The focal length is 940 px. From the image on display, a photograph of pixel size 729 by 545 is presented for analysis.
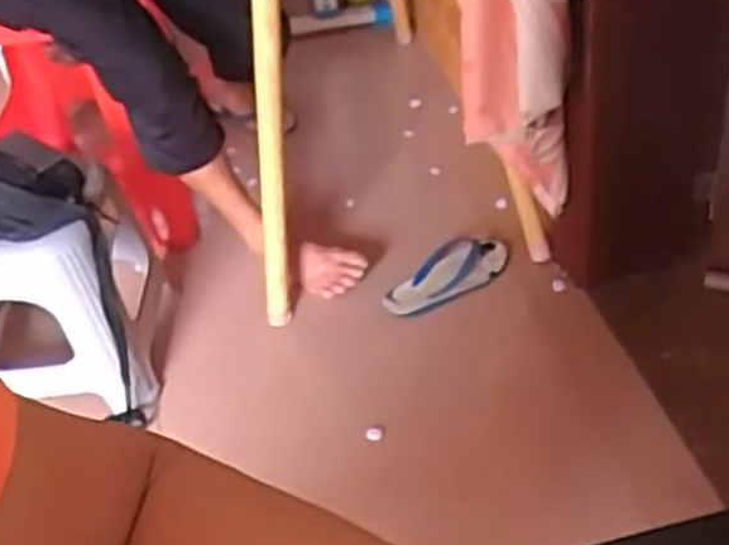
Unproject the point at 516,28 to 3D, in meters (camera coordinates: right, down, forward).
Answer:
(0.197, -0.315, 1.201)

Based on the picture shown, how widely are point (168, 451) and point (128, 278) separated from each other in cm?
140.4

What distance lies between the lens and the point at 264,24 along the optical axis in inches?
51.84

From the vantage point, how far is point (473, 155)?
5.897ft

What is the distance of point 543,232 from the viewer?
5.667 feet

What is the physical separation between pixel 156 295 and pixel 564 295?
26.26 inches

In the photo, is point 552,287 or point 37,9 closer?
point 37,9

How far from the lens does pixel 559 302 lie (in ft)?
5.089

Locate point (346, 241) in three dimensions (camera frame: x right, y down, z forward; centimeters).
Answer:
(-2.8, -5.7, 174.9)

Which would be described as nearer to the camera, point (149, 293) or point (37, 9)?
point (37, 9)

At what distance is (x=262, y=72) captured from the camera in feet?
4.565

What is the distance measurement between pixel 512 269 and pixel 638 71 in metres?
0.387

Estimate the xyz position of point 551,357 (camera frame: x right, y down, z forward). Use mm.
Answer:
(310, 140, 1526)

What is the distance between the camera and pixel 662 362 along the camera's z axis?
1.395 m

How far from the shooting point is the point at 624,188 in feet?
5.276

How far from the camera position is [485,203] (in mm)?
1776

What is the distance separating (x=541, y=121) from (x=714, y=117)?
14.69 inches

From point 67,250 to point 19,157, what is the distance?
14.5cm

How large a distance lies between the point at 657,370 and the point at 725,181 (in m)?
0.348

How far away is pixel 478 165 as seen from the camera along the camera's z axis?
1.774 metres
